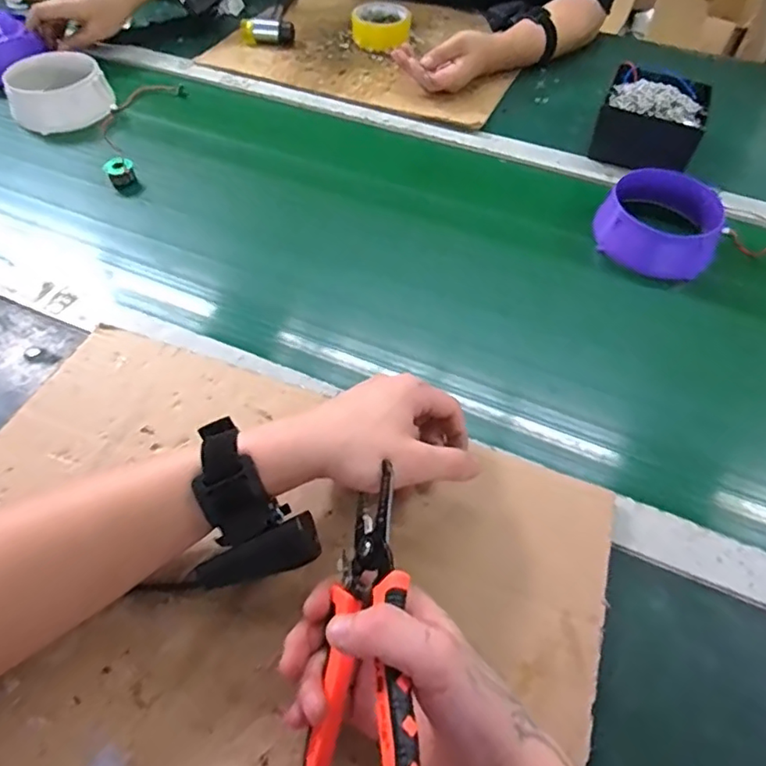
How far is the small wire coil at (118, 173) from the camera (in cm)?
67.2
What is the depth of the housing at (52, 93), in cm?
76.9
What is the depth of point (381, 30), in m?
0.89
